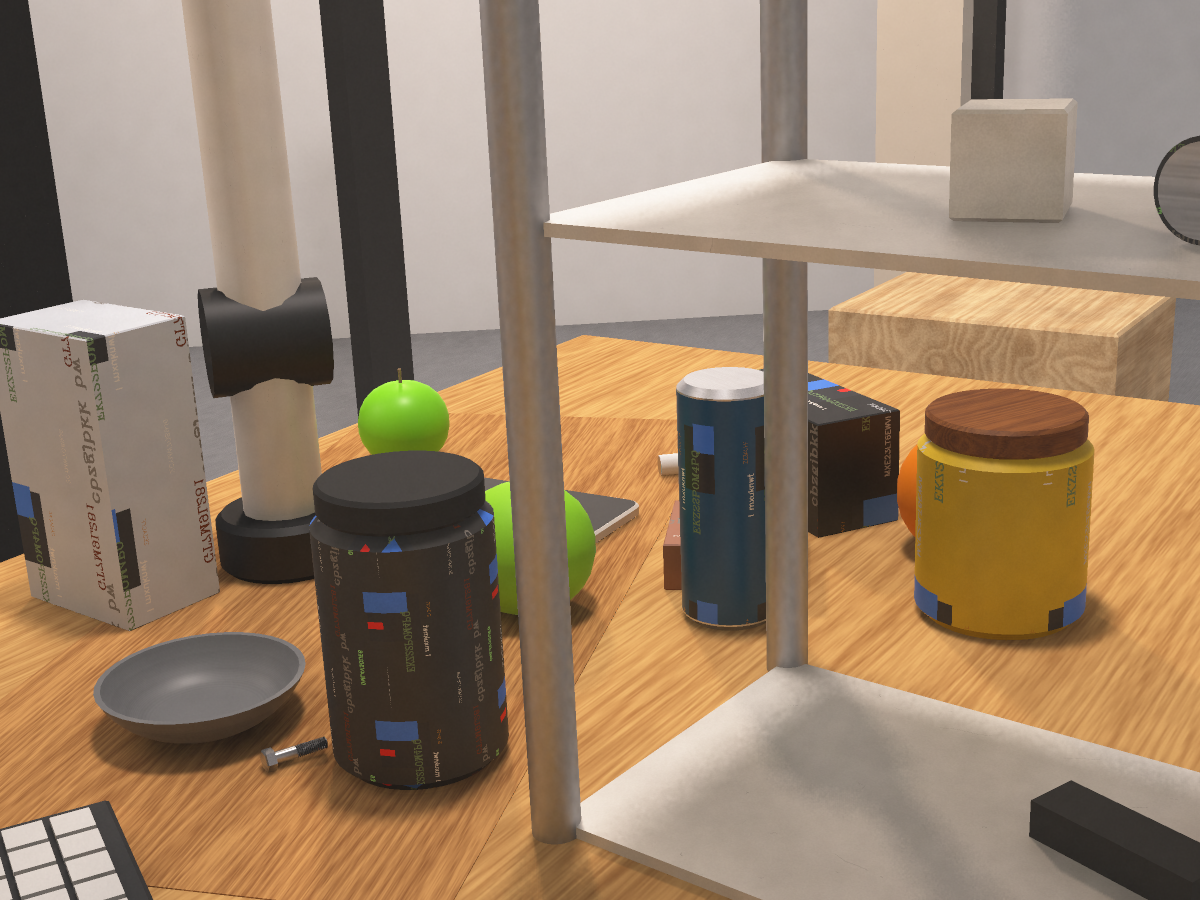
Range to the jar at (409, 618)?
a: 65 cm
b: 45 cm
-> a
need distance the jar at (409, 618) to the bolt at (290, 753)
a: 19 cm
b: 11 cm
-> b
Report the depth value at the cube at (1012, 160).
a: 51 cm
b: 29 cm
-> a
I want the one farther from the camera, the spot at pixel (343, 652) or the spot at pixel (561, 356).
a: the spot at pixel (561, 356)
b: the spot at pixel (343, 652)
-> a
How far would I have to move to get from the cube at (1012, 160) to the spot at pixel (343, 652) in a straight line?
a: 64 cm
b: 220 cm
c: 118 cm
d: 34 cm
-> d
Give me the depth of the spot at pixel (770, 711).
a: 265 cm
b: 139 cm
c: 73 cm
-> c
is the bolt at (290, 753) further away than 56 cm from cam
a: No
b: Yes
-> b
please estimate depth for the spot at pixel (137, 183)
a: 420 cm
b: 257 cm
-> a
